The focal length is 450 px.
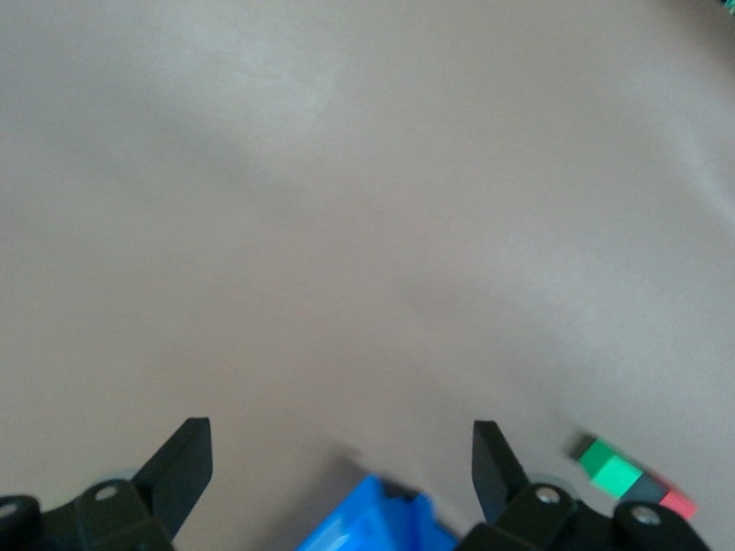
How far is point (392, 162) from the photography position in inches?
16.63

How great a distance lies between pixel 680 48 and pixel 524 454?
412 mm

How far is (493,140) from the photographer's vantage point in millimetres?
413

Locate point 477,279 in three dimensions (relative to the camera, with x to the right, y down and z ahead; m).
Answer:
(0.104, -0.001, 0.436)

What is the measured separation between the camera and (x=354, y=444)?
1.567ft

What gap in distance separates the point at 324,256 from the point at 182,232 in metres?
0.148

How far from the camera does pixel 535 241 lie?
42.6 cm

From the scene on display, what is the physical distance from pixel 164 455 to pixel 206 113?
15.07 inches

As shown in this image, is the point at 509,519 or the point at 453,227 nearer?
the point at 509,519

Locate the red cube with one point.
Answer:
(677, 503)

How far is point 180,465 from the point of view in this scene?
12.7 centimetres

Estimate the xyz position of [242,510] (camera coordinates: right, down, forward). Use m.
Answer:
(-0.146, 0.262, 0.504)

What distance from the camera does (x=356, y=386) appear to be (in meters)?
0.465

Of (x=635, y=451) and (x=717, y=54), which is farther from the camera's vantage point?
(x=635, y=451)

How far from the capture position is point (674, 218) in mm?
414

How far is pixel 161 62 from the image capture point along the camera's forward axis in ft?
1.381

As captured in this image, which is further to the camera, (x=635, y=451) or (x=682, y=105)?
(x=635, y=451)

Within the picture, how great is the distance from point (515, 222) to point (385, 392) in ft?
0.705

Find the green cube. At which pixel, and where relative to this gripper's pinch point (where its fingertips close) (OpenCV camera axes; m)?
(608, 467), offset (0.243, 0.122, 0.270)
